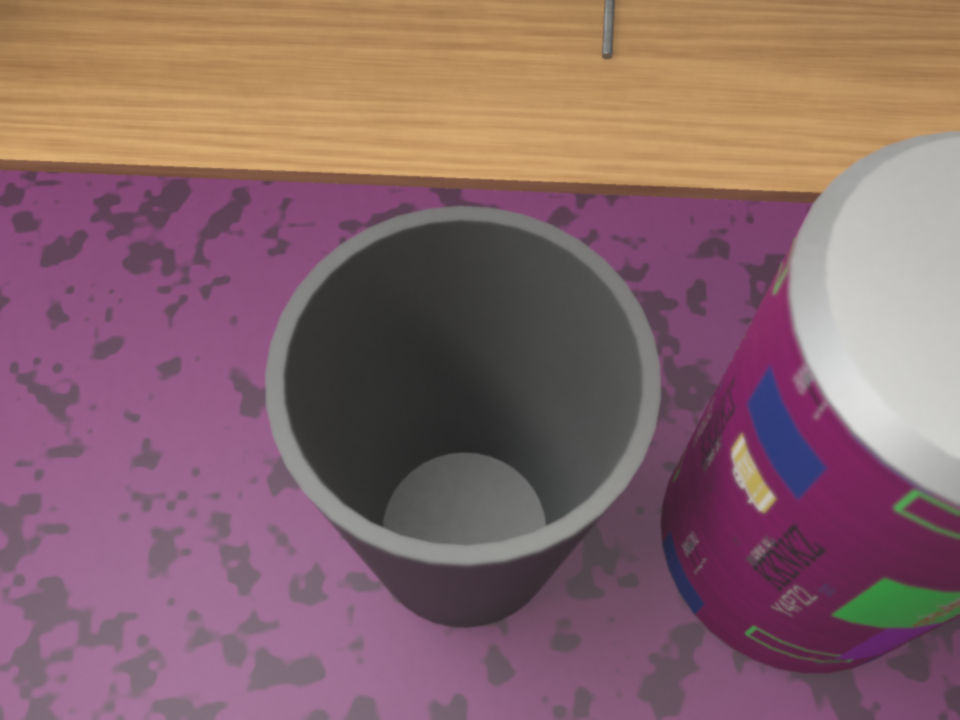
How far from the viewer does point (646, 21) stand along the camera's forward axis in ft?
1.07

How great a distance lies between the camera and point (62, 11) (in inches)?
12.78

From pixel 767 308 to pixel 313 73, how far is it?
0.635 feet

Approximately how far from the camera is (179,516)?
259 millimetres

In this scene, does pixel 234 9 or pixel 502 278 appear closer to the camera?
pixel 502 278

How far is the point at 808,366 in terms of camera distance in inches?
5.83

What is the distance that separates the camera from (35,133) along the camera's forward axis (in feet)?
1.00

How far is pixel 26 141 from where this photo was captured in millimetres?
302

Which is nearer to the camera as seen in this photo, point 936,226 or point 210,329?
point 936,226

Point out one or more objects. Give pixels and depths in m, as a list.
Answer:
- can (836, 433): 0.148 m

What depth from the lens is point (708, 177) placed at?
0.30 m

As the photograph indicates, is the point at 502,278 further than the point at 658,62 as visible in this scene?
No

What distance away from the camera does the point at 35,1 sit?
32.6 centimetres

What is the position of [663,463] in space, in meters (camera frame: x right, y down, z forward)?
(0.047, 0.027, 0.267)

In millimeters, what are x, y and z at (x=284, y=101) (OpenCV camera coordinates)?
(-58, -77, 310)

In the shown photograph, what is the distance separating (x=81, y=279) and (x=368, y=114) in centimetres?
9.5

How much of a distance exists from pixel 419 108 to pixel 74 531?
15.3 centimetres

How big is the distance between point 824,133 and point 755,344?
160mm
